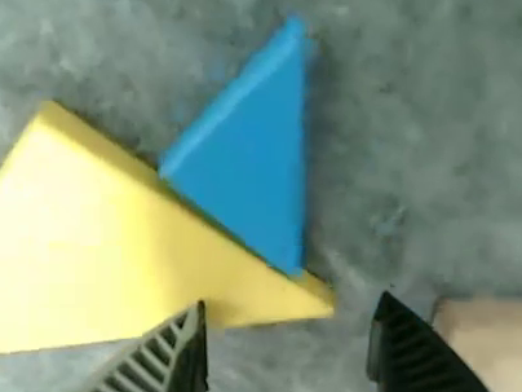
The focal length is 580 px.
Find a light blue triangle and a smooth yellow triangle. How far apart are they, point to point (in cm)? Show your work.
Light blue triangle: at (235, 162), depth ≈ 9.9 cm
Smooth yellow triangle: at (78, 251), depth ≈ 11.2 cm
Gap in the image plane ≈ 3.4 cm
Depth gap = 11.2 − 9.9 = 1.3 cm
Straight-line distance = √(gap in the image plane² + depth gap²) = √(3.4² + 1.3²) = 3.6 cm
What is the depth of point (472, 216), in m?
0.114
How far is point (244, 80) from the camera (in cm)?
9.3
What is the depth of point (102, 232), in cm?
10.9
